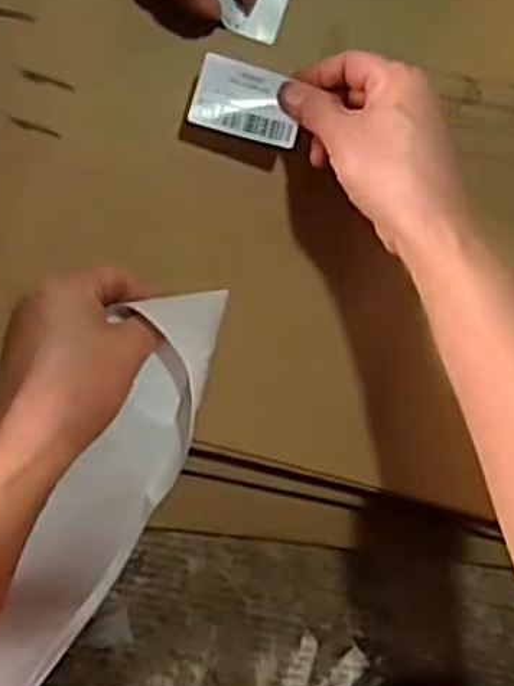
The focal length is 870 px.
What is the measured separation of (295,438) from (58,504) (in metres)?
0.16

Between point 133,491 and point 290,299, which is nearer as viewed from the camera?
point 133,491

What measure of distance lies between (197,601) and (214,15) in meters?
0.36

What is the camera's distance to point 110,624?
57.7 cm

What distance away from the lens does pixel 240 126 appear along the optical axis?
467 millimetres

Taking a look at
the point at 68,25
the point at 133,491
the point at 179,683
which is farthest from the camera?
the point at 179,683

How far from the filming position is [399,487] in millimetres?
525

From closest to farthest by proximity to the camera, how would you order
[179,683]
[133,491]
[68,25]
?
[133,491]
[68,25]
[179,683]

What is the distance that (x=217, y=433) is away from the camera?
56.2cm

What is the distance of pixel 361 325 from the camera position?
50.8cm

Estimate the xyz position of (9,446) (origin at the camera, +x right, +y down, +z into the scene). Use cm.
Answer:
(-11.3, 4.6, 40.3)

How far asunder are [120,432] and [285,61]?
0.23 metres

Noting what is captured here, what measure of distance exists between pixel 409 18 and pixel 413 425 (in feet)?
0.78

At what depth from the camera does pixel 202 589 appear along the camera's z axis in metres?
0.58

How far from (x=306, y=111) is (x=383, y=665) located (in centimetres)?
37.0

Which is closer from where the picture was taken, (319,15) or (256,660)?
(319,15)

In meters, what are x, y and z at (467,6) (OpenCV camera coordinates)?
(0.125, -0.198, 0.495)

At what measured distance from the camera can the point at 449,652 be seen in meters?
0.62

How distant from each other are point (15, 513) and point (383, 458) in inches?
8.71

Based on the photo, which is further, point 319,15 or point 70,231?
point 70,231

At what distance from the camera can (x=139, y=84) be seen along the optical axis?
1.767 ft

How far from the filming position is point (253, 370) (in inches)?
22.44

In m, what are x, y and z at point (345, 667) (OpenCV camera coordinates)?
(0.056, 0.206, 0.607)
